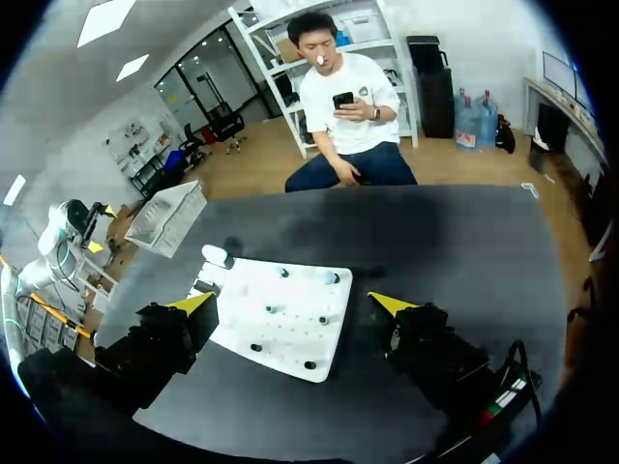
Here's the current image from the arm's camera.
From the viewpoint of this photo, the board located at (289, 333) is 9.6 inches away.
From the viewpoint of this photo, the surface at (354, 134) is 34.5 inches away.
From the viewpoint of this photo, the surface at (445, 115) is 52.1 inches away.
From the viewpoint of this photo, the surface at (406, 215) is 11.9 inches away.
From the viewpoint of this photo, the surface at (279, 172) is 83.7 inches away.
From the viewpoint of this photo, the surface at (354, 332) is 8.7 inches away.
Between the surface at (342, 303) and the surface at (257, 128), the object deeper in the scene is the surface at (257, 128).
